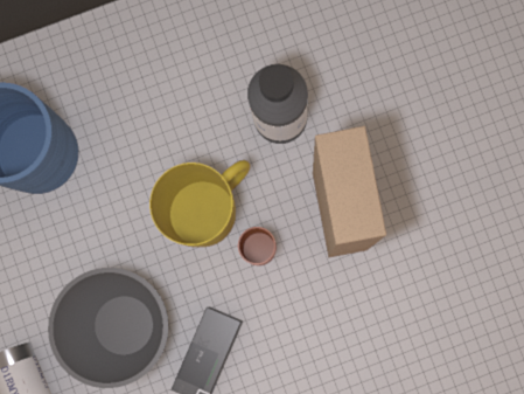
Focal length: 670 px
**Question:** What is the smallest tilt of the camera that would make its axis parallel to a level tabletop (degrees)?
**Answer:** 80 degrees

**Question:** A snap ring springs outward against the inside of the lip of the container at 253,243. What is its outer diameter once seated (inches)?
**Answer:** 1.3 inches

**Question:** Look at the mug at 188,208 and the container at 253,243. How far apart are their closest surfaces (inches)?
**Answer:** 0.5 inches

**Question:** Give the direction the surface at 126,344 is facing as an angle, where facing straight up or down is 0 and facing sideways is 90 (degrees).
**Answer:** 0 degrees

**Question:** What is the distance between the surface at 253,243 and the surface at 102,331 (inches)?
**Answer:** 7.0 inches

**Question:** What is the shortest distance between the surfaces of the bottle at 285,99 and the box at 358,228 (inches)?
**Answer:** 1.6 inches

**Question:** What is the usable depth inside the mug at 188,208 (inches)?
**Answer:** 2.8 inches

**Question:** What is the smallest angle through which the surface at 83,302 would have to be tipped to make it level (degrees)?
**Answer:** 64 degrees

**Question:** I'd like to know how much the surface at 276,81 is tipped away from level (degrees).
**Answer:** 0 degrees

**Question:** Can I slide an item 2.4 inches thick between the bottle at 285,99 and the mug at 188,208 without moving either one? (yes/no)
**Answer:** No

